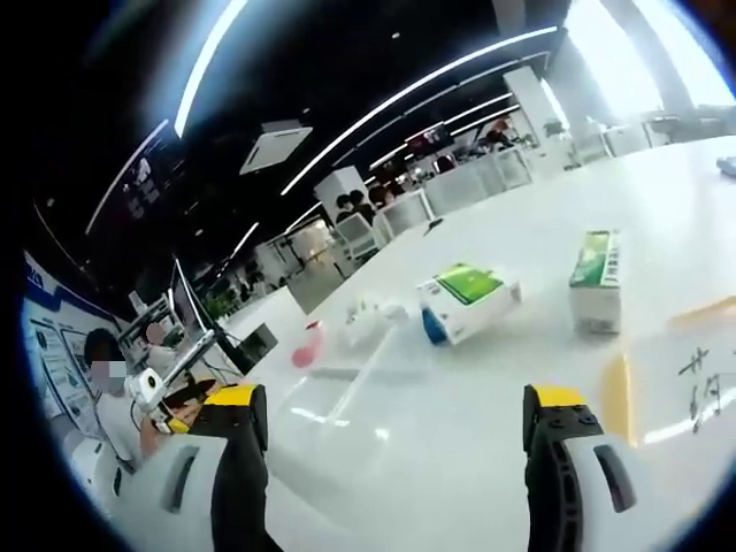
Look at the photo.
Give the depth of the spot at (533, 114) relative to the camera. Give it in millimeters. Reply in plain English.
The depth is 3791 mm.
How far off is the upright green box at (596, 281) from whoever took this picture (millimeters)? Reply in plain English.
It's roughly 153 mm from the lens.
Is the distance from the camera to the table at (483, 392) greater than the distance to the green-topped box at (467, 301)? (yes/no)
No
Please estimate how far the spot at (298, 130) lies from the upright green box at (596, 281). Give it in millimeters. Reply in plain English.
Close to 3664 mm.
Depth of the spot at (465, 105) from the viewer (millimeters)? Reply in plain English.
The spot at (465, 105) sits about 4185 mm away.
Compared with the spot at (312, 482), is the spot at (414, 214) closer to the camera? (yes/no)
No
